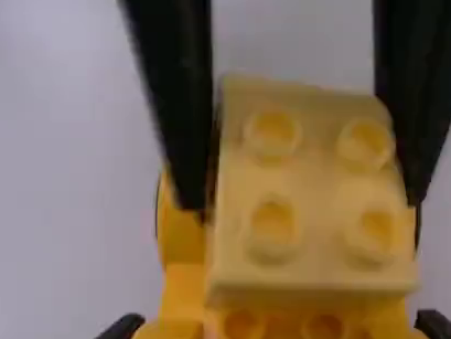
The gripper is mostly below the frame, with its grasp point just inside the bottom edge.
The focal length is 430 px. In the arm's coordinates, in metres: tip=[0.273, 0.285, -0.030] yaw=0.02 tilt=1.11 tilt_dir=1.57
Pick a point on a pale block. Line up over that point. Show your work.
Pale block: pixel (310, 189)
Where the gripper would land: (285, 337)
Offset right in the image ~ 0.003 m
Offset up in the image ~ 0.015 m
Image right, in the arm's axes = (cos(yaw), sin(yaw)) = (cos(0.02), sin(0.02)) = (1.000, 0.020)
Image up, in the arm's axes = (-sin(yaw), cos(yaw)) = (-0.020, 1.000)
Move = offset right * image right + offset up * image up = 0.003 * (1.000, 0.020) + 0.015 * (-0.020, 1.000) = (0.003, 0.015) m
Goal = tip + move = (0.273, 0.285) + (0.003, 0.015) = (0.276, 0.300) m
Distance to move = sqrt(0.003**2 + 0.015**2) = 0.015 m
Lined up before moving (within 0.02 m)? 0.015 < 0.02, so yes
